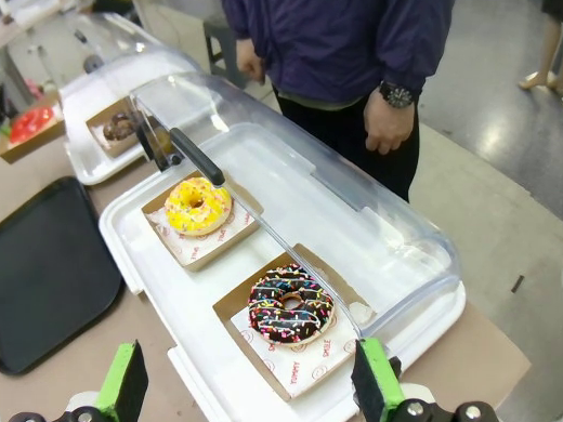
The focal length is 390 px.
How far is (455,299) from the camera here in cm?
40.0

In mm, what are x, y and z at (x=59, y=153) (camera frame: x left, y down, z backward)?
(475, -129, -750)

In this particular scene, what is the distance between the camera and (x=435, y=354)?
0.394 m

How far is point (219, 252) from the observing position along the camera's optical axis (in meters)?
0.496

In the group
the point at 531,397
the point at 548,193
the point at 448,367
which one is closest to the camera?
the point at 448,367

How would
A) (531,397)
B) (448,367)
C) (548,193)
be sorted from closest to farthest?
(448,367) → (531,397) → (548,193)

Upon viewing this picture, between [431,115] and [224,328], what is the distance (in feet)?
5.543

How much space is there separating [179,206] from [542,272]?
48.42 inches

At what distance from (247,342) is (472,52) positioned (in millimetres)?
2299

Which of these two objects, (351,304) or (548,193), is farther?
(548,193)

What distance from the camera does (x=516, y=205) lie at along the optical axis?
133.5 centimetres

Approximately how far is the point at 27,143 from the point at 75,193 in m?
0.132

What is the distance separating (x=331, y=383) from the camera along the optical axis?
37.8 cm

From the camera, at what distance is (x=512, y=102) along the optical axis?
1696 mm

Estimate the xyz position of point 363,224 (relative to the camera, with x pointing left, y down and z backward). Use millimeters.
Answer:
(-101, 16, -480)

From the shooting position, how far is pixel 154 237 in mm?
537

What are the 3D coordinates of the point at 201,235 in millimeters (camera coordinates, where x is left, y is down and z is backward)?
(104, 32, -511)

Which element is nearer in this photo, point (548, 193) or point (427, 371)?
point (427, 371)

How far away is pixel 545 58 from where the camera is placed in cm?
166.0

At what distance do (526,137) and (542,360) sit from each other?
1.013 m

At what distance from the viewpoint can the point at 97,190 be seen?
0.645 meters

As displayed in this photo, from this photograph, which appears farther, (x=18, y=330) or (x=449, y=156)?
(x=449, y=156)

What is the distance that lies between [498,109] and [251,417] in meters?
1.853
